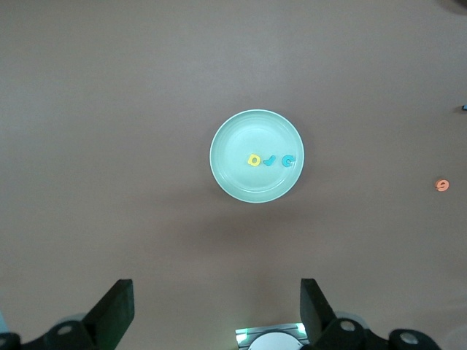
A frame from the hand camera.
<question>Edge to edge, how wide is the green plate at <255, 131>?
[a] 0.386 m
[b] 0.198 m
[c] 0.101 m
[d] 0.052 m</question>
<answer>b</answer>
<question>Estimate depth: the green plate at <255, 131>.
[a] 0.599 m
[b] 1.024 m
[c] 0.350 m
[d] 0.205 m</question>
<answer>a</answer>
